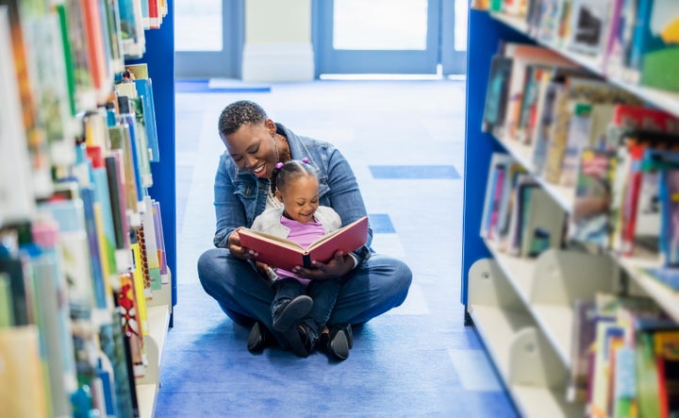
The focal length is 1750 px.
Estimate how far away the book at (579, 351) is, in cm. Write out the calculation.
Edge pixels: (586, 300), (577, 403)
True size ~ 27.8 cm
Size in the image = sqrt((586 - 577)**2 + (403 - 300)**2) = 103 px
Distance from the camera = focal length * true size / size in the image = 1750 * 27.8 / 103 = 472.3 cm
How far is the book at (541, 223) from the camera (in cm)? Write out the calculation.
Edge pixels: (543, 189), (533, 256)
True size ~ 20.3 cm
Size in the image = sqrt((543 - 533)**2 + (256 - 189)**2) = 68 px
Distance from the camera = focal length * true size / size in the image = 1750 * 20.3 / 68 = 522.4 cm
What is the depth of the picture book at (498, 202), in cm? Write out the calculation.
Edge pixels: (504, 153), (491, 240)
True size ~ 27.5 cm
Size in the image = sqrt((504 - 491)**2 + (240 - 153)**2) = 88 px
Distance from the camera = focal length * true size / size in the image = 1750 * 27.5 / 88 = 546.9 cm
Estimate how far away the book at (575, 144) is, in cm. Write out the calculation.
Edge pixels: (584, 102), (569, 186)
True size ~ 23.6 cm
Size in the image = sqrt((584 - 569)**2 + (186 - 102)**2) = 85 px
Distance from the camera = focal length * true size / size in the image = 1750 * 23.6 / 85 = 485.9 cm
